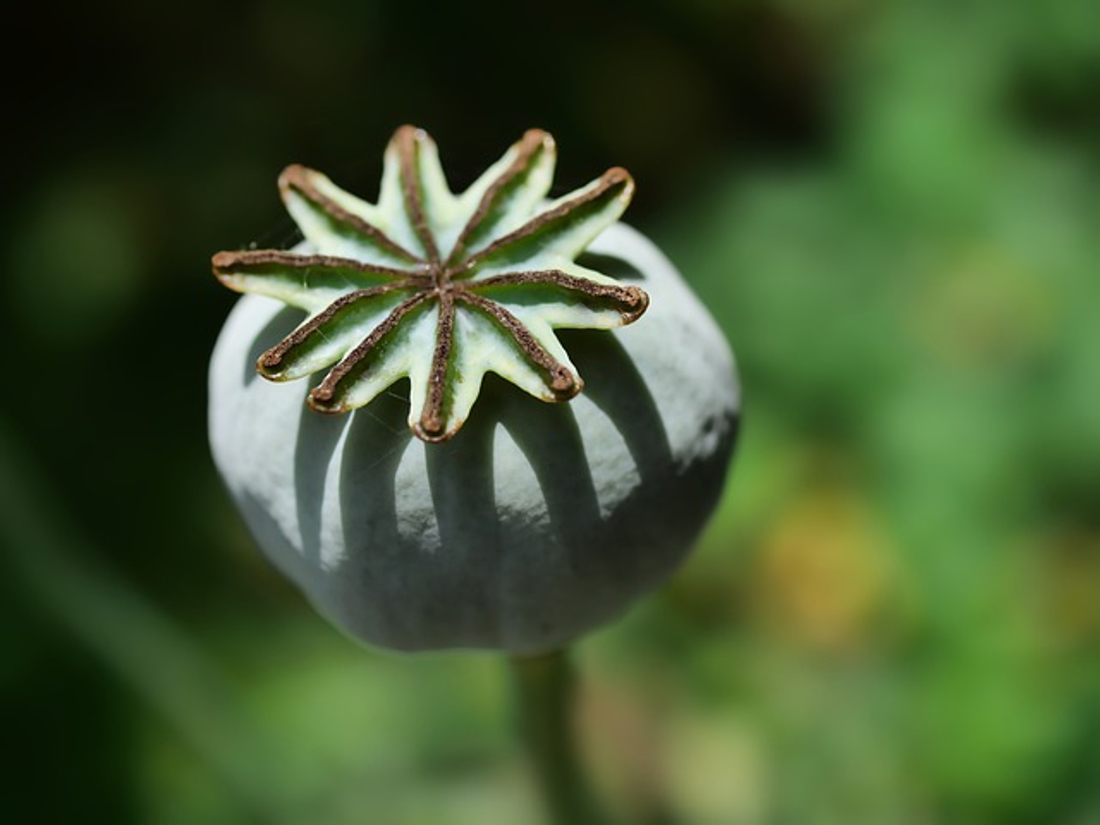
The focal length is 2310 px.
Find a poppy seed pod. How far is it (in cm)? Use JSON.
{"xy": [452, 461], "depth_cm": 14.9}
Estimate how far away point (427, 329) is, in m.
0.15
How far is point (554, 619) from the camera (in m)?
0.16
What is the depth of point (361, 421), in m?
0.15
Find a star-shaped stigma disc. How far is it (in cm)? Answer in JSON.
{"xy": [437, 281], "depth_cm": 15.0}
